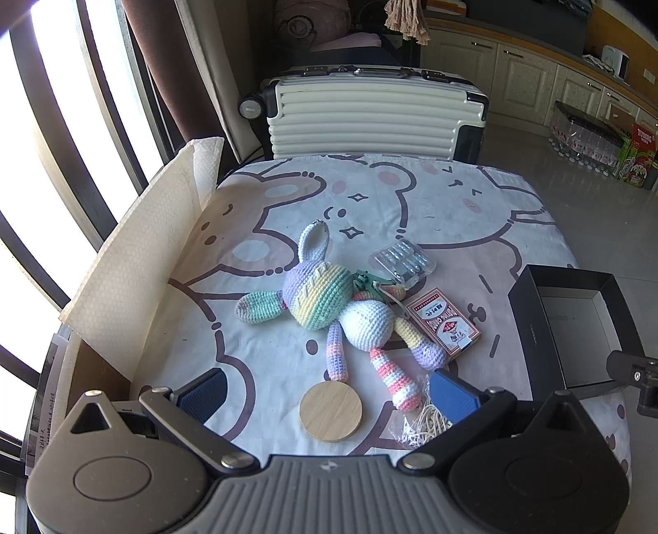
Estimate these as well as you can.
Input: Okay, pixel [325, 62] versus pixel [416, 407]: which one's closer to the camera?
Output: pixel [416, 407]
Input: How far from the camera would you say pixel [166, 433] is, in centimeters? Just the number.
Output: 7.1
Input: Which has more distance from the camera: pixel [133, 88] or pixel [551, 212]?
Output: pixel [551, 212]
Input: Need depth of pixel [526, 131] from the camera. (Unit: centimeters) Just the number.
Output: 116.9
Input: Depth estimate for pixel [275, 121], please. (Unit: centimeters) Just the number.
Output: 57.3
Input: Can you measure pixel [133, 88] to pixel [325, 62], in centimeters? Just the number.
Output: 48.4
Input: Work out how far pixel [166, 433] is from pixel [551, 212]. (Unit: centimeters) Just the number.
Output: 110.6
